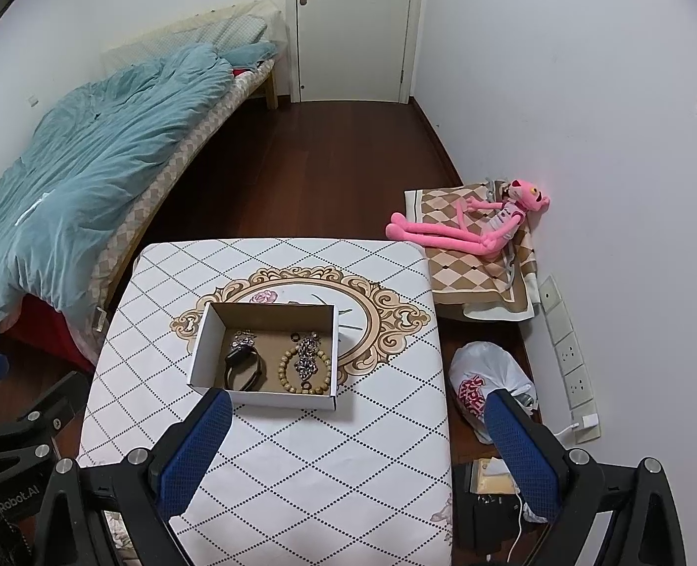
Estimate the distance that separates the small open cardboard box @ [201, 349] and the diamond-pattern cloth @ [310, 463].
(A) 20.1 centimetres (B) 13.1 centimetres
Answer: (A)
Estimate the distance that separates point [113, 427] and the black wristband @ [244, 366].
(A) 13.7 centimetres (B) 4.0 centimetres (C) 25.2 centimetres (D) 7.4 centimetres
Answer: (C)
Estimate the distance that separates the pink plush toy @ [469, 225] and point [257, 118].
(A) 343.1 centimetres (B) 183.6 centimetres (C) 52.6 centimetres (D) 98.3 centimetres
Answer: (B)
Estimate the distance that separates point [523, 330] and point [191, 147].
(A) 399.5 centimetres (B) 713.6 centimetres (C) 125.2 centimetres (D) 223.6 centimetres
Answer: (C)
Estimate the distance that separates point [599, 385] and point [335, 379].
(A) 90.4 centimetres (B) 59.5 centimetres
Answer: (B)
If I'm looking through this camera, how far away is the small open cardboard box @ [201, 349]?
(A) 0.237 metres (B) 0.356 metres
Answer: (B)
